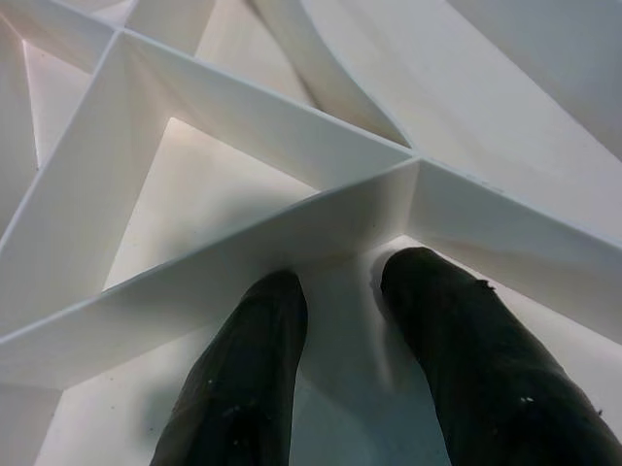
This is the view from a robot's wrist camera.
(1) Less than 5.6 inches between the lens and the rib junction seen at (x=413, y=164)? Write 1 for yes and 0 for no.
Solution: 1
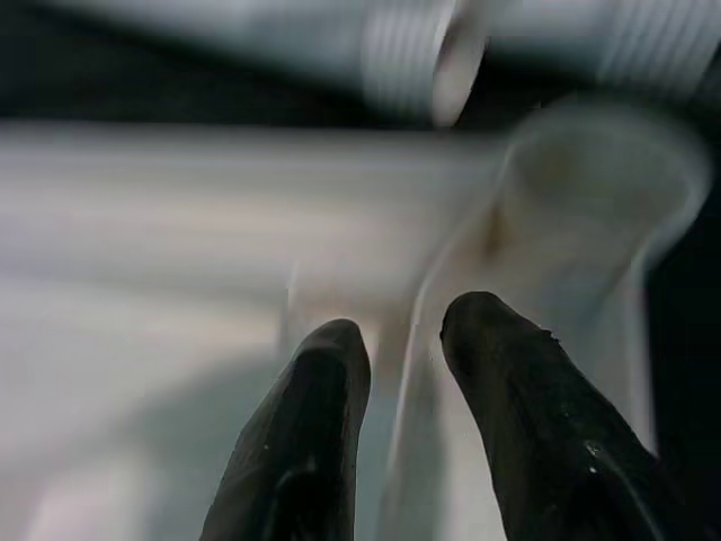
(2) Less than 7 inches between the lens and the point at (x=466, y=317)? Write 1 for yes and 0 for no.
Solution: 1
